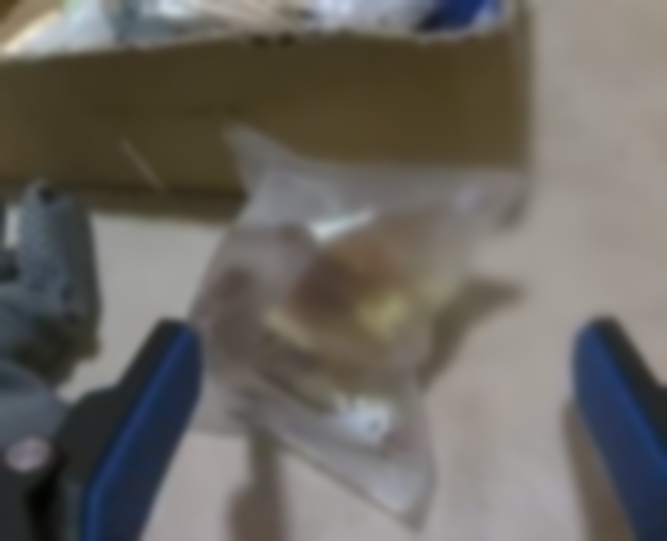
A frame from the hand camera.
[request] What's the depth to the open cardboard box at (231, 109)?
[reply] 15.4 cm
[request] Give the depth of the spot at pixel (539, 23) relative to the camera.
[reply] 21.3 cm
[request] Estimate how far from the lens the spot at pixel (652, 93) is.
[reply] 18.6 cm
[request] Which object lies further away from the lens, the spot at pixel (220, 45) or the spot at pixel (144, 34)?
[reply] the spot at pixel (144, 34)
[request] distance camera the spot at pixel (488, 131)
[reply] 14.6 cm
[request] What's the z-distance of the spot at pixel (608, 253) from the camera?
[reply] 16.4 cm
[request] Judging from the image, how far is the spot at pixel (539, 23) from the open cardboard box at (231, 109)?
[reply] 12.8 cm
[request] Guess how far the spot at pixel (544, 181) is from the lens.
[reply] 18.0 cm
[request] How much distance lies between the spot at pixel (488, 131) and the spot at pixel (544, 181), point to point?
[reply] 4.3 cm
